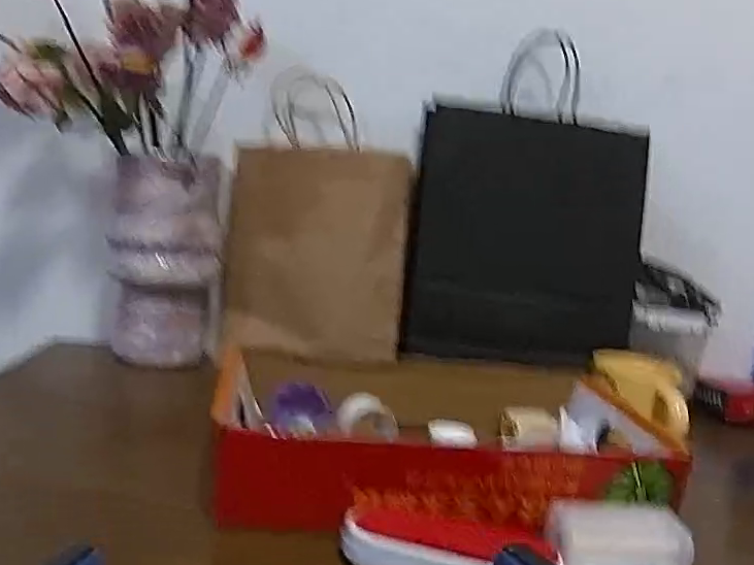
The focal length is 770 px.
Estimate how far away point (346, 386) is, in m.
0.696
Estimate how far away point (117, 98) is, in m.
0.797
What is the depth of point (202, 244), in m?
0.847
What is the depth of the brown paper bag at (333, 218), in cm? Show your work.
Actual span ≈ 20.7 cm
Endpoints: (231, 210), (406, 225)
Span in the image = √((406 − 231)² + (225 − 210)²) = 176 px
Depth = focal length × actual span ÷ span in the image = 770 × 20.7 ÷ 176 = 90.6 cm
